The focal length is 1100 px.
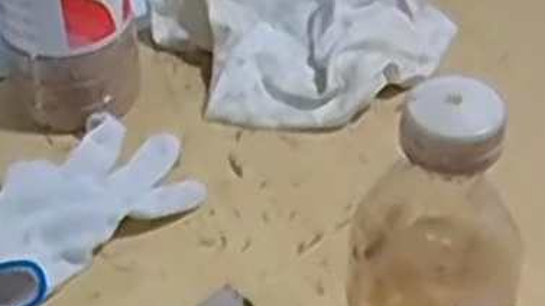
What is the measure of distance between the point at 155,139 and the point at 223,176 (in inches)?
2.09

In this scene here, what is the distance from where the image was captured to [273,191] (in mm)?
696

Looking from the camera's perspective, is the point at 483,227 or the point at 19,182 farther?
the point at 19,182

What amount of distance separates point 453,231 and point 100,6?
31.4 cm

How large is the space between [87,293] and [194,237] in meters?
0.074

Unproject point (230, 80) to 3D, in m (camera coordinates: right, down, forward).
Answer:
(-0.029, -0.050, 0.752)

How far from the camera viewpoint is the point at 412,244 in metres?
0.452

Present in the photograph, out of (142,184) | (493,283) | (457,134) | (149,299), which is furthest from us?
(142,184)

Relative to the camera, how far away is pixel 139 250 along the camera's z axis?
65.3 centimetres

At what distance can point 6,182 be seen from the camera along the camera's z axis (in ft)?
2.235

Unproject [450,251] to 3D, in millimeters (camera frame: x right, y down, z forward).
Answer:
(73, 41, 454)

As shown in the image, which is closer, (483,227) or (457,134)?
(457,134)

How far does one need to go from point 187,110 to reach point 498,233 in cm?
33.1

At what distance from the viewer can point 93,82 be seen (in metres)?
0.728

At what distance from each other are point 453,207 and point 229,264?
22.2 centimetres

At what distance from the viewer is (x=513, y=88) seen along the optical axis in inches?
30.76

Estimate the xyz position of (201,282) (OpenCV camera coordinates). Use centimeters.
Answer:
(-4.1, 7.5, 64.1)

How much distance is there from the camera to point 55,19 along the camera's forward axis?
674mm

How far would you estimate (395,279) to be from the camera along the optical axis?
45.8 cm

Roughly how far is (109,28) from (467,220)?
0.317 meters

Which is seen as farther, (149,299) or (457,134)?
(149,299)

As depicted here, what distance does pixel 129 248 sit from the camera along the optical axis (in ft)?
2.146

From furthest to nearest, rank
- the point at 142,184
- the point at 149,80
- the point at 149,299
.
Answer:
the point at 149,80 → the point at 142,184 → the point at 149,299
